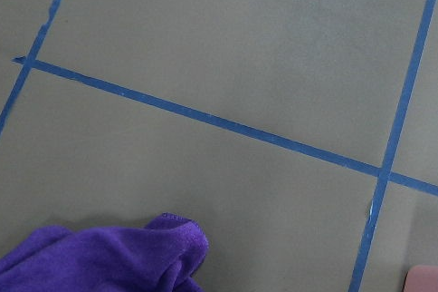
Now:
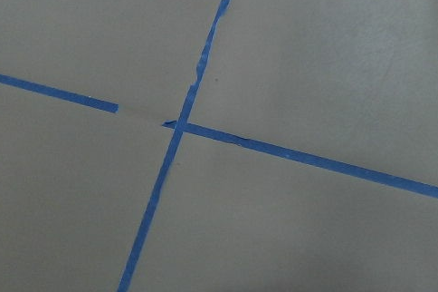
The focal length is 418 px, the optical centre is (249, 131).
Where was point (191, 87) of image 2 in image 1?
[42, 27]
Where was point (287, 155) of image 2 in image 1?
[122, 93]
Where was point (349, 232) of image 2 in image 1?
[167, 161]
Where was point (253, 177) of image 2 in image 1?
[90, 110]
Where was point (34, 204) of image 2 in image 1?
out of view
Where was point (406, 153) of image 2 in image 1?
[225, 96]
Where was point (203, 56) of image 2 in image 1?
out of view
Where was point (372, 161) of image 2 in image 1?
[195, 102]
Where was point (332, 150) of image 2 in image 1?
[162, 91]
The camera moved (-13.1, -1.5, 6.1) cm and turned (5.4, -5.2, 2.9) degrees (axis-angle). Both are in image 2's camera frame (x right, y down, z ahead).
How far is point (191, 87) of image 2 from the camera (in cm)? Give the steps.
Same point in image 1: (42, 27)
Lens distortion: small
Corrected for the turn = (42, 27) rotated by (-5.4, 5.2, -2.9) degrees = (87, 80)
Parallax in x = 87 - 191 = -104 px
Pixels from centre = 87 - 249 = -162 px
Depth = (focal length * move right - pixels from centre * move ahead) / parallax = (418 * (-13.1) - (-162) * 6.1) / (-104) = (-5475.8 - (-988.2)) / (-104) = -4487.6 / (-104) = 43.2 cm
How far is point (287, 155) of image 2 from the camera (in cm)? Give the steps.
Same point in image 1: (122, 93)
Lens distortion: small
Corrected for the turn = (122, 93) rotated by (-5.4, 5.2, -2.9) degrees = (162, 138)
Parallax in x = 162 - 287 = -125 px
Pixels from centre = 162 - 249 = -87 px
Depth = (focal length * move right - pixels from centre * move ahead) / parallax = (418 * (-13.1) - (-87) * 6.1) / (-125) = (-5475.8 - (-530.7)) / (-125) = -4945.1 / (-125) = 39.6 cm
